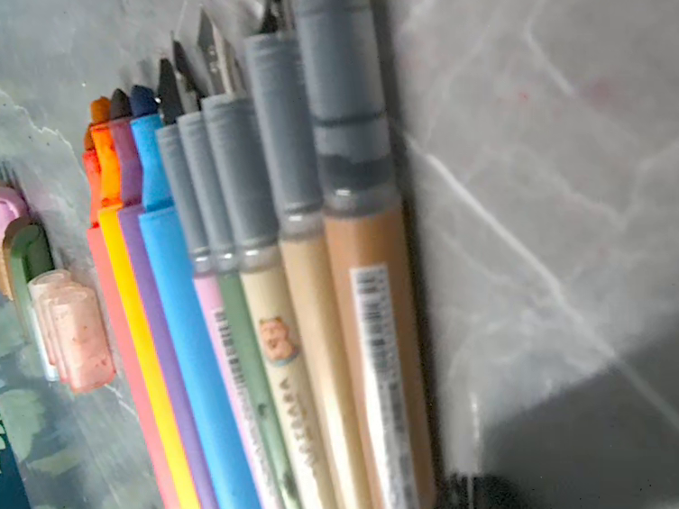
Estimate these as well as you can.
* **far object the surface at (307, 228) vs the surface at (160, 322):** surface at (160, 322)
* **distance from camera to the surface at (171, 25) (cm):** 14.3
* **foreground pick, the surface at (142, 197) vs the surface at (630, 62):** surface at (630, 62)
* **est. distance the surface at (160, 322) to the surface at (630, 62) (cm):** 13.3
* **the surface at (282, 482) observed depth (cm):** 14.1
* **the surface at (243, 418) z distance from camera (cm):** 14.7
